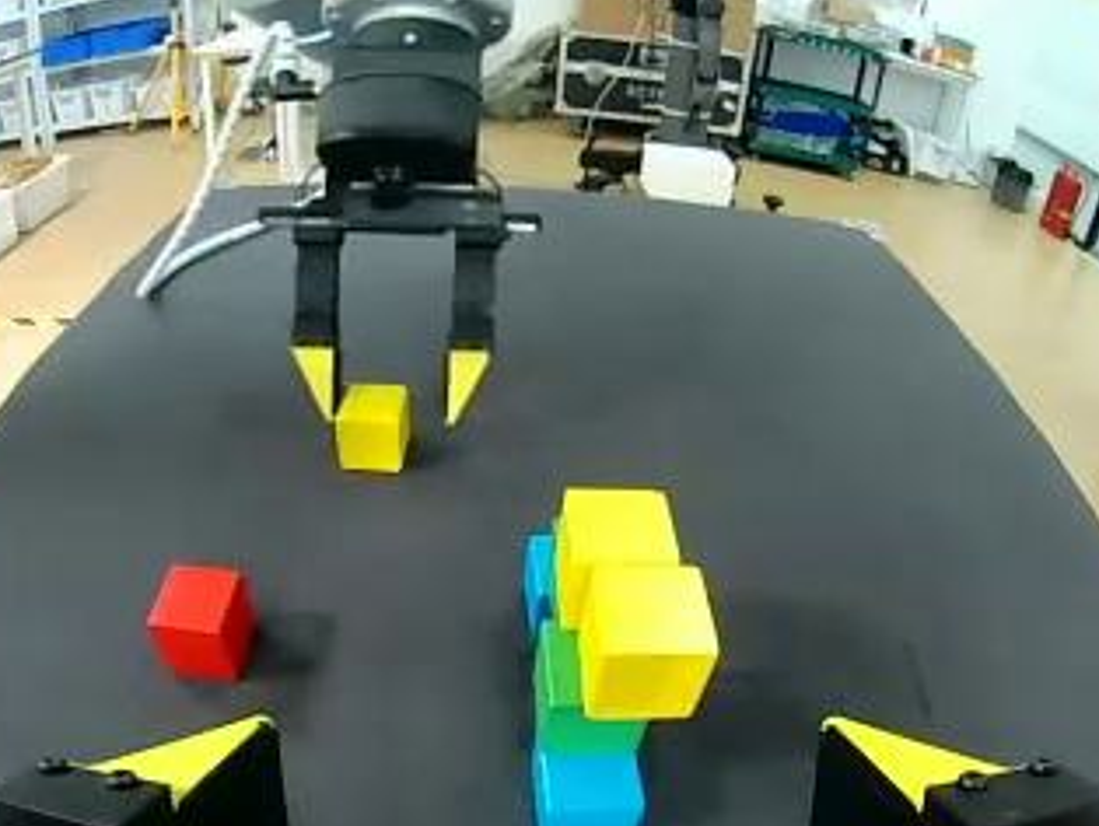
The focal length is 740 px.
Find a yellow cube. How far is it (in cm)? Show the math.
Location: (649, 621)
Endpoints: (649, 568), (649, 719)
Size in the image = 719 - 568 = 151 px
Physical size ≈ 4.0 cm
Distance = focal length * physical size / size in the image = 740 * 4.0 / 151 = 19.6 cm
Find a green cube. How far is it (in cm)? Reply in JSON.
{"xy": [565, 733], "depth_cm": 20.4}
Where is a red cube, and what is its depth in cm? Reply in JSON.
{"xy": [197, 621], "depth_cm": 23.3}
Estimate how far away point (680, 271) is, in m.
0.554
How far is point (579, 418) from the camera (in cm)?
39.5
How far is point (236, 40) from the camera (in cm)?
184.7
